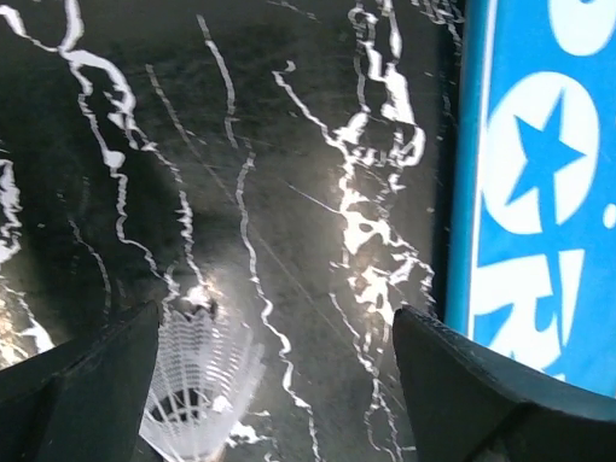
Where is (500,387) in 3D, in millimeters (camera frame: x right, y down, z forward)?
(34, 28, 83)

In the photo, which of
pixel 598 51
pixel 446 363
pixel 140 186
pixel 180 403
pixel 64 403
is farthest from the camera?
pixel 598 51

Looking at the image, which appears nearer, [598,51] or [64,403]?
[64,403]

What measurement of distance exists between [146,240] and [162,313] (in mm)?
33

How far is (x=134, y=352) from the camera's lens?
0.121m

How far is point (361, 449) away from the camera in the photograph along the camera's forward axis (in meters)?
0.269

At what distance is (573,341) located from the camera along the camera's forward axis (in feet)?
1.070

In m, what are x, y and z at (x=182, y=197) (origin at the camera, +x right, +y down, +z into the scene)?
(-0.054, -0.014, 0.200)

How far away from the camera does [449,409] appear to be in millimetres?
100

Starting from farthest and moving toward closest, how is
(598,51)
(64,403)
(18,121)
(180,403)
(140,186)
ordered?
(598,51)
(180,403)
(140,186)
(18,121)
(64,403)

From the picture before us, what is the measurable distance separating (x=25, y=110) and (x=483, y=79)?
0.210m

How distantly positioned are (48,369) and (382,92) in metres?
0.199

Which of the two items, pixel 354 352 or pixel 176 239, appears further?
pixel 354 352

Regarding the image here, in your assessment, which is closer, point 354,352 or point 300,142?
point 300,142

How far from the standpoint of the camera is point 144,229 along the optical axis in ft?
0.638

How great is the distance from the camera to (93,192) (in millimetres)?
183

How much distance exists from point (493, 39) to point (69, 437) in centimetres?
25.2

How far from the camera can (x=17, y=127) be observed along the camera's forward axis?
16.8 cm

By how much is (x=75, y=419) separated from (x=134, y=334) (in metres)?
0.036

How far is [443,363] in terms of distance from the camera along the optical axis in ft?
0.345

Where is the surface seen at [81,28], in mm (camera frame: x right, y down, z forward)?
(-84, -76, 173)

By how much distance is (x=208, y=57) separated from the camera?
0.197 metres

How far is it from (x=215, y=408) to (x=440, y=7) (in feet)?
0.751
